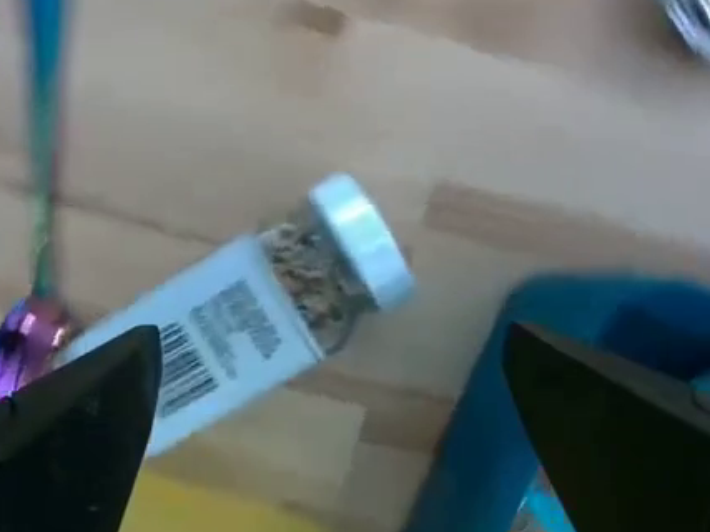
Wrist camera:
the white lid width (real) - 0.015 m
Euclidean the white lid at 351,216–the spice jar at 261,308 - 0.035 m
the white lid maximum length - 0.040 m
